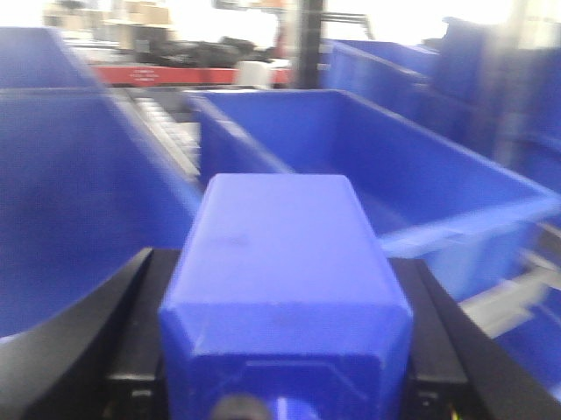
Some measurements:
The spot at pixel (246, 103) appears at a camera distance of 85 cm.
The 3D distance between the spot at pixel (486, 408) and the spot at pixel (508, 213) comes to 53 cm.
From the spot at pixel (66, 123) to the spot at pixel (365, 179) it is 55 cm.
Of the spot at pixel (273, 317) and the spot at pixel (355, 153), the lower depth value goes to the spot at pixel (273, 317).
